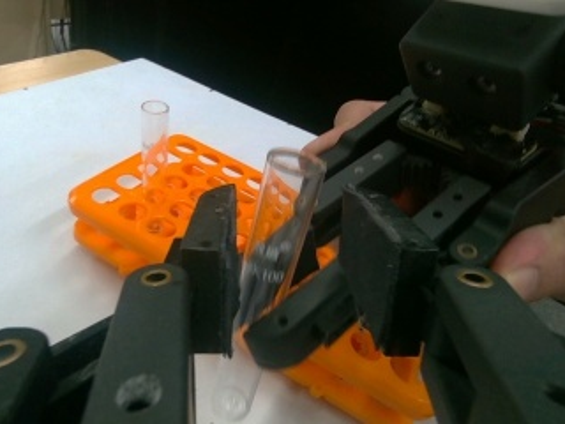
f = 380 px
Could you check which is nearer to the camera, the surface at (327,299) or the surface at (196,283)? The surface at (196,283).
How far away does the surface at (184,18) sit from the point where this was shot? 120.2cm.
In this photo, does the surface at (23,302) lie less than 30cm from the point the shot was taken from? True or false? True.
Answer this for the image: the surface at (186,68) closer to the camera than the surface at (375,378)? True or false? False.
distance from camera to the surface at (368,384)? 19.6cm.
